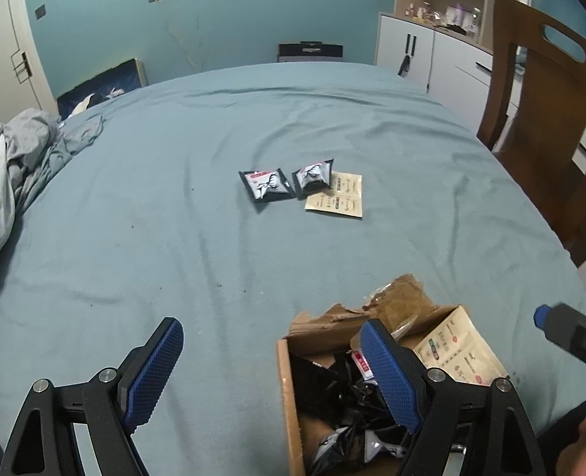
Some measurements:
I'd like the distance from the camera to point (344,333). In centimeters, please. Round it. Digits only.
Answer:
19
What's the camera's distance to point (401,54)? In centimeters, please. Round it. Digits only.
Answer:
129
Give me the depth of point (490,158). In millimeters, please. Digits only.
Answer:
492
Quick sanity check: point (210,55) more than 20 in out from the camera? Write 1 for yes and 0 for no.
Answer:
1
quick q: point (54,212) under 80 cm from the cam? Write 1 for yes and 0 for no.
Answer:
1
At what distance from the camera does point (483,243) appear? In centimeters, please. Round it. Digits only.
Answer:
33
